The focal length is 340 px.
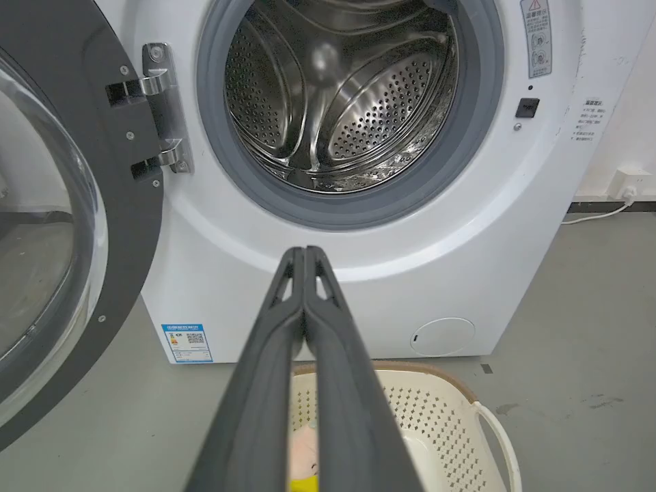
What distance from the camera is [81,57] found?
25.5cm

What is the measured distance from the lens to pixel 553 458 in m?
0.516

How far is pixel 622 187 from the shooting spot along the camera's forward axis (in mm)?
1058

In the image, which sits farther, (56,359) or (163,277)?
(163,277)

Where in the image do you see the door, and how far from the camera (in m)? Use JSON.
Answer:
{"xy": [117, 204], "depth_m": 0.321}

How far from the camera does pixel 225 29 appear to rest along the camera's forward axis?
1.104 ft

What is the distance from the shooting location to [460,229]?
0.479 meters

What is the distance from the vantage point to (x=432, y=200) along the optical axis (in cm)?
45.8

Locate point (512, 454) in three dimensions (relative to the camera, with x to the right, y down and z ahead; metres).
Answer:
(0.204, 0.230, 0.358)

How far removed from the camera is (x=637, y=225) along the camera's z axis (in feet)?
3.539

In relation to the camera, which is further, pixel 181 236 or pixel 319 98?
pixel 319 98

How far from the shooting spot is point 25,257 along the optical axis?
28.5cm

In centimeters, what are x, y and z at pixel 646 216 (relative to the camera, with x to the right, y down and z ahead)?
(108.2, -10.2, 112.9)

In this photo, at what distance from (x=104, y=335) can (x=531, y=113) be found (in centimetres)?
54.9

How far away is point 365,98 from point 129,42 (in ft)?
1.528

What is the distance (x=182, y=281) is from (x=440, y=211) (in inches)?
15.06

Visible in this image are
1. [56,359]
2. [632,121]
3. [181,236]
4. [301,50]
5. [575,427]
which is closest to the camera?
[56,359]

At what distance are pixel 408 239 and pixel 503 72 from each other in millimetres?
226
